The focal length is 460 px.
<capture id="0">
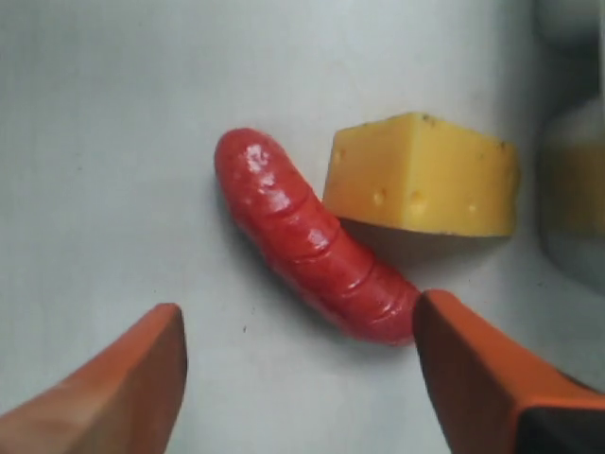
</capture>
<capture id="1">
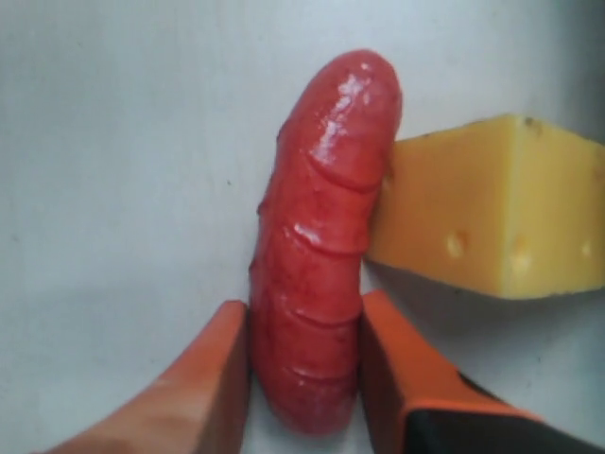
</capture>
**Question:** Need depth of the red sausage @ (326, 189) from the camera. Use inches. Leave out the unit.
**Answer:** 4.1

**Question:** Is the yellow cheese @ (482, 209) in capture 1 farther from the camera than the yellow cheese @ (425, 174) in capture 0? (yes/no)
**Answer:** No

